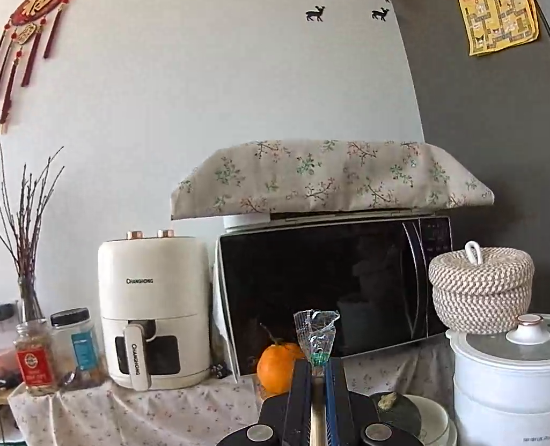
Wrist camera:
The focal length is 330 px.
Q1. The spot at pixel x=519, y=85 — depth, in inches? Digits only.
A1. 21.0

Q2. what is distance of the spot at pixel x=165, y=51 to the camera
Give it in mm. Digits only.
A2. 899

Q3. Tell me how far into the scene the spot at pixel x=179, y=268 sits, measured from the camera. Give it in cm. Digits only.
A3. 59.4

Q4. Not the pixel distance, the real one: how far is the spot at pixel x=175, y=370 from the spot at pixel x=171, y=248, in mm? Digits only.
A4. 224

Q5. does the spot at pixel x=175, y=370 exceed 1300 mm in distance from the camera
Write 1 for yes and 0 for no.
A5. 0

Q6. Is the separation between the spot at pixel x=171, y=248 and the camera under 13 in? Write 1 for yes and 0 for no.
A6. 0

